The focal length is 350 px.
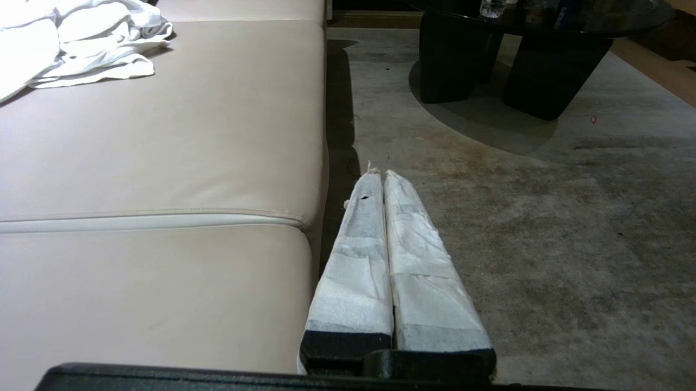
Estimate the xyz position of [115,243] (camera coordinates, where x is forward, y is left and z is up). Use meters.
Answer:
(0.393, 0.261, -0.047)

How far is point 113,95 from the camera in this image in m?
0.601

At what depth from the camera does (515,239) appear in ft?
3.132

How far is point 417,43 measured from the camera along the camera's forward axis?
1942 mm

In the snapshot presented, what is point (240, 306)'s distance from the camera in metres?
0.335

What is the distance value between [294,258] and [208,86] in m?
0.413

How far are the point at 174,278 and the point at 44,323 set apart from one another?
0.365 feet

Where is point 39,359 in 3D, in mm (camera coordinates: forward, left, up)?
(296, 259, -133)

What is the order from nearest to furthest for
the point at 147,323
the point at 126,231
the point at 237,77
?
the point at 147,323 < the point at 126,231 < the point at 237,77

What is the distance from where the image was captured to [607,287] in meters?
0.854

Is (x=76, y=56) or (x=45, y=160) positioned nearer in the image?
(x=45, y=160)

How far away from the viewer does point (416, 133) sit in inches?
51.37

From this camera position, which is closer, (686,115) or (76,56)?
(76,56)

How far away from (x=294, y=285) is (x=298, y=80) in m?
0.444

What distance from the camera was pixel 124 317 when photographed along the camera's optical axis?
1.068 ft

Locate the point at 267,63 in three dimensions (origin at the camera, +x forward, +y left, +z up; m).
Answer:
(0.718, 0.163, 0.283)

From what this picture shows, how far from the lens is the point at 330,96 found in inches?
57.72

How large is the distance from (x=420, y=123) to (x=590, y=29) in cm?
58.0

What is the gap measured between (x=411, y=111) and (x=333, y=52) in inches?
26.16

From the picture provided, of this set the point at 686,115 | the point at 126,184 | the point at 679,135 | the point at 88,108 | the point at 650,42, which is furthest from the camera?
the point at 650,42

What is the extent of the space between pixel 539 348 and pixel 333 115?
101.3 centimetres

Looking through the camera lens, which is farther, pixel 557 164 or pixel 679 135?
pixel 679 135

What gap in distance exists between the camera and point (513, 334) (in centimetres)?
76.3
